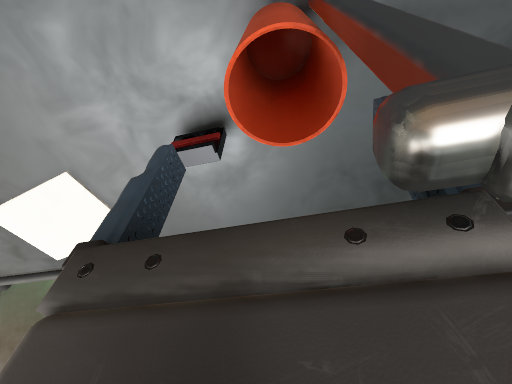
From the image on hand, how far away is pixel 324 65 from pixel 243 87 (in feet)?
0.193

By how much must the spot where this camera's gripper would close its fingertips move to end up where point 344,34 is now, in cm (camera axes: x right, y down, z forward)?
(2.9, -3.5, -4.0)

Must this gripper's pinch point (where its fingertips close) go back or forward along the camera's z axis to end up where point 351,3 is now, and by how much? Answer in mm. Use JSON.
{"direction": "back", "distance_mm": 39}

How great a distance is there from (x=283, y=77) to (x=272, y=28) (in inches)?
4.98

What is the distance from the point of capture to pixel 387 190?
1.128 feet

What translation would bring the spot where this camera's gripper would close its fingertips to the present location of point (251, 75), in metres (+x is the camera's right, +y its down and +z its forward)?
(-0.011, -0.070, 0.077)

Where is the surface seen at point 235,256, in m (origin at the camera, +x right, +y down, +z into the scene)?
(-0.005, 0.015, 0.063)

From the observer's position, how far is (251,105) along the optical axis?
19.0 cm

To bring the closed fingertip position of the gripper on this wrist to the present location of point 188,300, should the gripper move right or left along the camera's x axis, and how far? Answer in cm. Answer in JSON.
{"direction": "left", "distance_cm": 2.3}

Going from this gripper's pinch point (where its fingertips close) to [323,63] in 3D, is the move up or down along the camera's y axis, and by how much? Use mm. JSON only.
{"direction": "up", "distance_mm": 61}

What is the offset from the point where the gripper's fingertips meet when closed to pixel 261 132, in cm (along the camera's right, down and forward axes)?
(-0.4, -0.8, 2.3)

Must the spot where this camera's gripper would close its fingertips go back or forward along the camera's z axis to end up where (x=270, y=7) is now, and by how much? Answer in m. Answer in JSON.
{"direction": "forward", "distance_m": 0.043}

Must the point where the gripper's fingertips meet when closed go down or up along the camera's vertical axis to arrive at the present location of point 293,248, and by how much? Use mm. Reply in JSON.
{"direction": "down", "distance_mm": 43}

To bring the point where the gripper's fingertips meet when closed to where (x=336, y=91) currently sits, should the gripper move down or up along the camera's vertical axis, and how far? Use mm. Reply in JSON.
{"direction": "up", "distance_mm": 29}

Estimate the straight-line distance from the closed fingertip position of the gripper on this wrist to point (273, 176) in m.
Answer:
0.187

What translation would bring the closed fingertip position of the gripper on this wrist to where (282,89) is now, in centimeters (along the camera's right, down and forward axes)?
(1.6, -6.0, 8.2)

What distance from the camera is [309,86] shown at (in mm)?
207

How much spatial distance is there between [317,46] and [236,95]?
84 mm

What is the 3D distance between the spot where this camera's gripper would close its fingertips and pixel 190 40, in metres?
0.154

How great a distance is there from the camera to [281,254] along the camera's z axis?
0.060 meters
